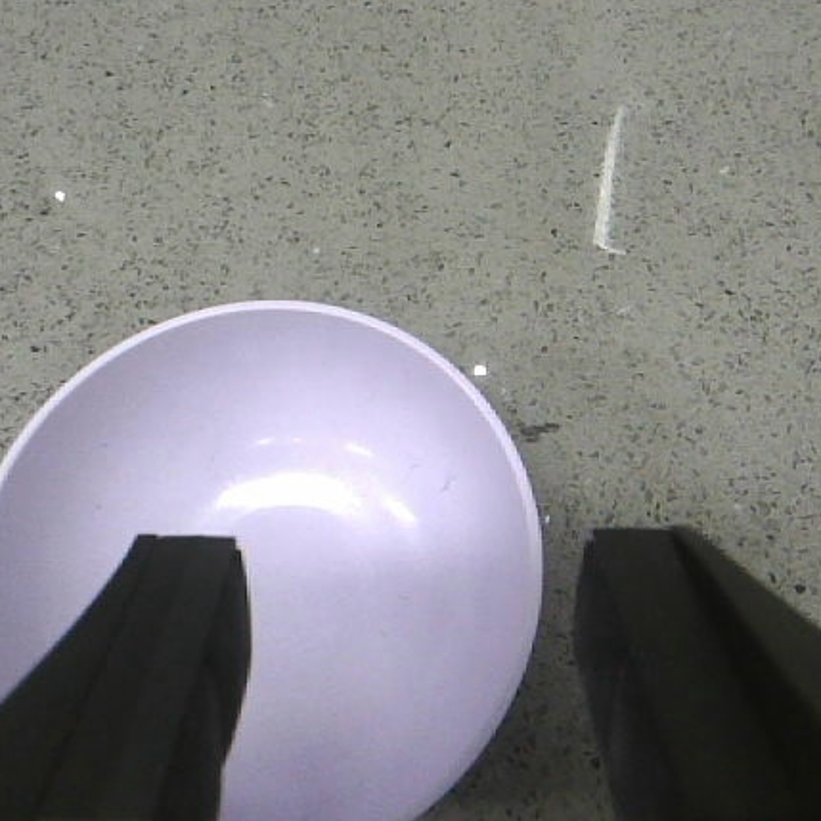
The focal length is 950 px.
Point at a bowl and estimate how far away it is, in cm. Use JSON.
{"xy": [295, 429], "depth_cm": 27.3}
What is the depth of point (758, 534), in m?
0.28
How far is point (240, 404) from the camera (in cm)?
26.7
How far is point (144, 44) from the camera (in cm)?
37.3
